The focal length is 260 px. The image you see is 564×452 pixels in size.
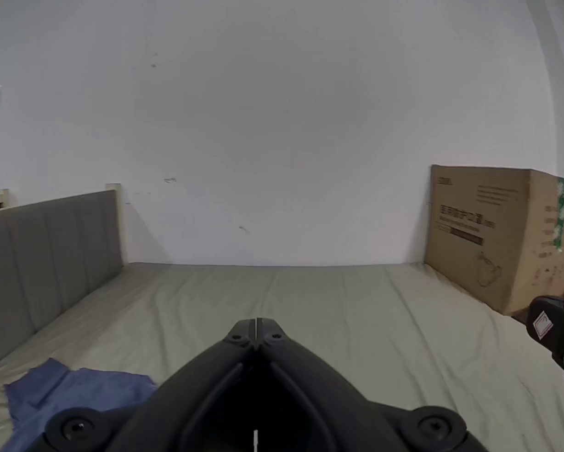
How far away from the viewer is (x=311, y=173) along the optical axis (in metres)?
1.13

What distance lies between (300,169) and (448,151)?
31.49 inches

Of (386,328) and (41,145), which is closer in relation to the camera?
(386,328)

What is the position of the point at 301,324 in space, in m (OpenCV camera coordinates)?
(0.058, 0.280, 0.714)

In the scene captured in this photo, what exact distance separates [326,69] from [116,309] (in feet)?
4.13

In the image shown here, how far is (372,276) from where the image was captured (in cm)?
106.7

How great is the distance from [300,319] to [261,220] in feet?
1.73

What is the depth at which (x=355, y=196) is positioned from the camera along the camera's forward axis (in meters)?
1.17

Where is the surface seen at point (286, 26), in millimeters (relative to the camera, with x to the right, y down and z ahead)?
(43, -904, 969)

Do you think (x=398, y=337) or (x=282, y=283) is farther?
(x=282, y=283)

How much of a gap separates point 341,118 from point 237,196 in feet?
1.91

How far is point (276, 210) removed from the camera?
114.5cm

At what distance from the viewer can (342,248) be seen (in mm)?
1207

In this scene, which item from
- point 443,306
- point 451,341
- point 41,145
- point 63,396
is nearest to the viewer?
point 63,396

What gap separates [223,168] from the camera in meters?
1.09

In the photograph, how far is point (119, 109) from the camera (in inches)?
38.55

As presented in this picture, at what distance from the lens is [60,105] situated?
0.93 meters

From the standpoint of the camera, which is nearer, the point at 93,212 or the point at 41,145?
the point at 93,212

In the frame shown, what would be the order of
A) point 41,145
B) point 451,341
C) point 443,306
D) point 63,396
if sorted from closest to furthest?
1. point 63,396
2. point 451,341
3. point 443,306
4. point 41,145

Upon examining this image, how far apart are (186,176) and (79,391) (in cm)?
92.2

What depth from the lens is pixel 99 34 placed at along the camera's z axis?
868mm

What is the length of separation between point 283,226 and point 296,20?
970 millimetres

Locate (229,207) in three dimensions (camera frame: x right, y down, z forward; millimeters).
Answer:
(-227, -82, 1124)
